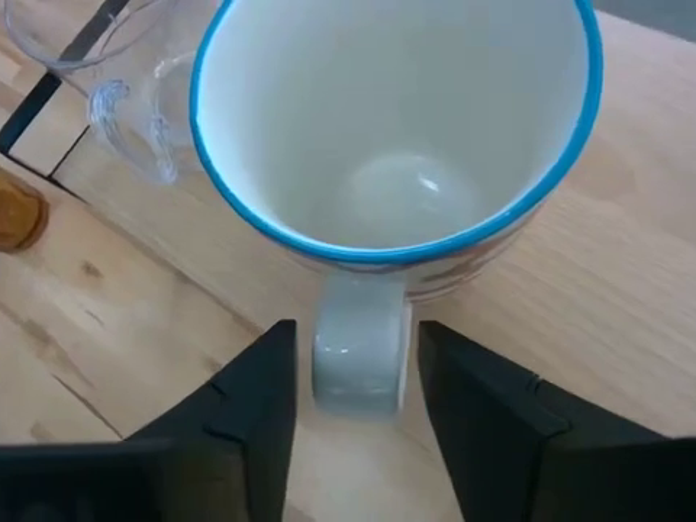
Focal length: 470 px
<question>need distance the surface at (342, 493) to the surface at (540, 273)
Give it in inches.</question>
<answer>They're about 8.2 in apart.</answer>
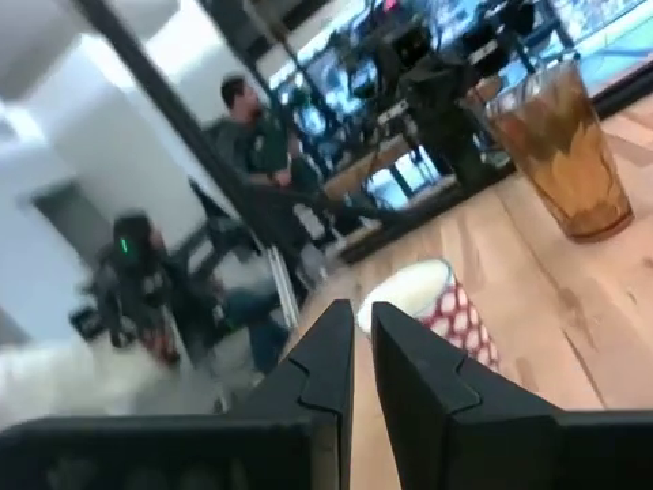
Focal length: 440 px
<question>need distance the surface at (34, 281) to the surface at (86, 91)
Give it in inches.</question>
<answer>They're about 74.6 in apart.</answer>
